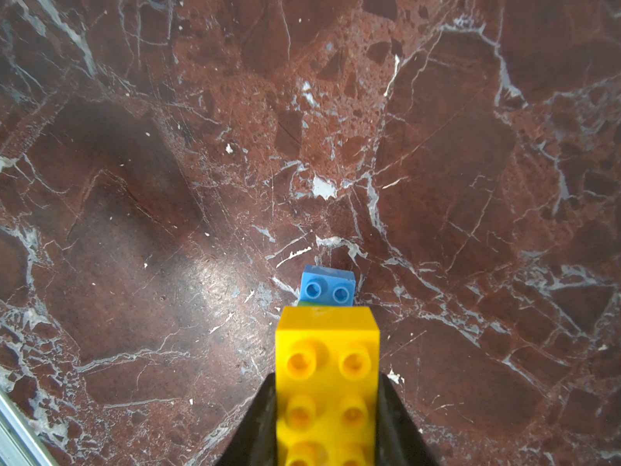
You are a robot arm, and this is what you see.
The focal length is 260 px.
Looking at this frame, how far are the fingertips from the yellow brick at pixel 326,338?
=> approximately 2.6 centimetres
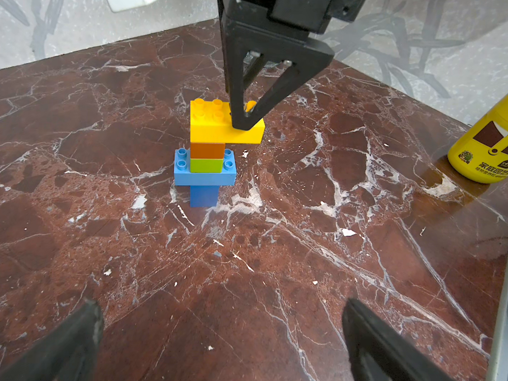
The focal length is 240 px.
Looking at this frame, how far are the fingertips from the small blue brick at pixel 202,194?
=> approximately 18.2 centimetres
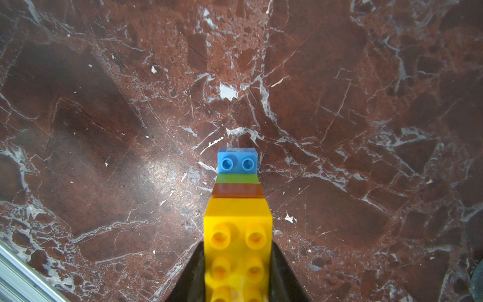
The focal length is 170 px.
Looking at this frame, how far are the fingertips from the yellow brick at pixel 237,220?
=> approximately 2.7 centimetres
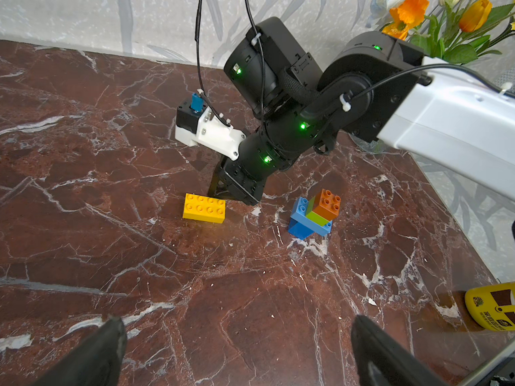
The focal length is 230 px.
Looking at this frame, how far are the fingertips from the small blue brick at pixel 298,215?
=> approximately 28.5 centimetres
